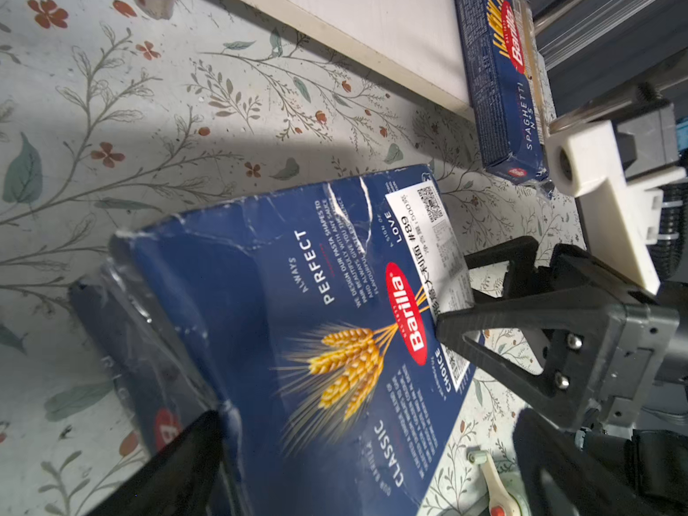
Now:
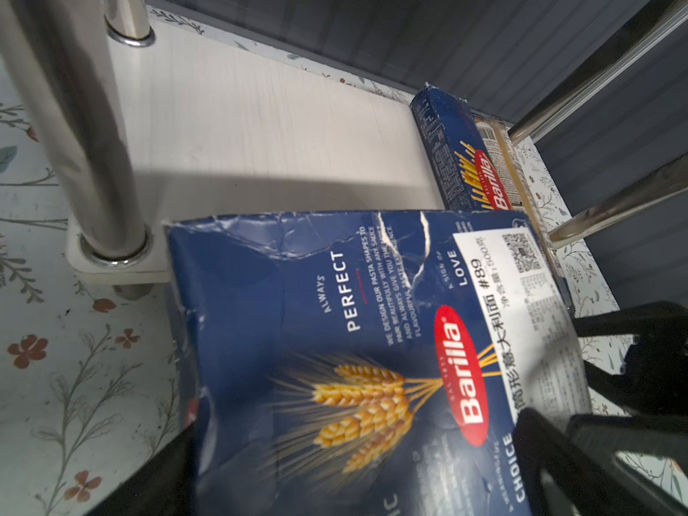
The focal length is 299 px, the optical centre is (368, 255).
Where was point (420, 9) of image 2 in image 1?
out of view
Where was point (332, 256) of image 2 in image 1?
moved
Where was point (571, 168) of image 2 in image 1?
[574, 102]
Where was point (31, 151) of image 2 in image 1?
out of view
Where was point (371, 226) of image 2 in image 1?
moved
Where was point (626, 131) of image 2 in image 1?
[635, 70]
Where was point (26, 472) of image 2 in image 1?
[53, 119]
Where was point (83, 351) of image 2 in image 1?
[104, 40]
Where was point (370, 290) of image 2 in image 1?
moved
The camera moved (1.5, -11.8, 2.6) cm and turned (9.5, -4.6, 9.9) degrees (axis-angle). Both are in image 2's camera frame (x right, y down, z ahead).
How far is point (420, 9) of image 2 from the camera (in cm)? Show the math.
In image 1: out of view, so can't triangulate
Depth by eye ~ 44.7 cm
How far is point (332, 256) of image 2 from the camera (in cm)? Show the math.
In image 1: it moved, so can't triangulate
Depth by eye ~ 11.1 cm
